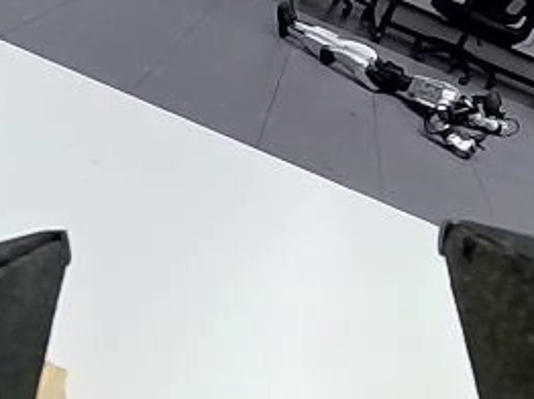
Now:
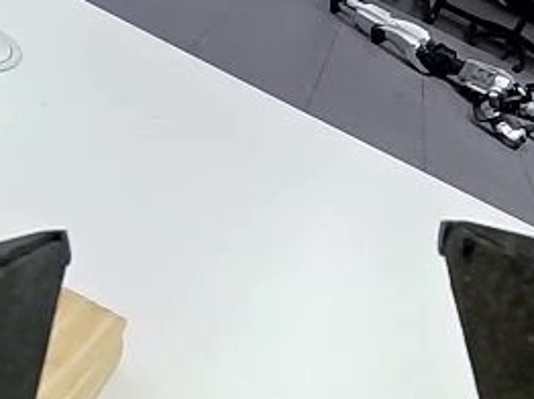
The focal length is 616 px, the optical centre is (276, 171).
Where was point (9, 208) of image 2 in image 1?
out of view
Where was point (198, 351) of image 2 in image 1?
[144, 393]
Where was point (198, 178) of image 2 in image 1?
[141, 219]
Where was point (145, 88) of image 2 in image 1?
[85, 133]
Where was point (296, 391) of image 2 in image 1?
out of view
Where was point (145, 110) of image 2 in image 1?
[86, 156]
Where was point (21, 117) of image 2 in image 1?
out of view
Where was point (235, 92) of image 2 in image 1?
[176, 130]
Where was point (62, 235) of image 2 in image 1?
on the gripper
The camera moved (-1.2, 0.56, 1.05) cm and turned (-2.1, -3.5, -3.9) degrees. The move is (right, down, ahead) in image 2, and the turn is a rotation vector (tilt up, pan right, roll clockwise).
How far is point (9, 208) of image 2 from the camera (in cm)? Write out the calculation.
Same point in image 1: out of view, so can't triangulate
Estimated depth ~ 25.7 cm
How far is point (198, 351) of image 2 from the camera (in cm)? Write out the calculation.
Same point in image 1: (144, 393)
Lens distortion: small
Without the rotation = (144, 393) rotated by (2.1, 3.5, 3.9) degrees = (171, 357)
Parallax in x = 171 - 198 = -27 px
Pixels from centre = 171 - 276 = -105 px
Depth = (focal length * move right - pixels from centre * move ahead) / parallax = (616 * (-1.2) - (-105) * 1.05) / (-27) = (-739.2 - (-110.25)) / (-27) = -628.95 / (-27) = 23.3 cm
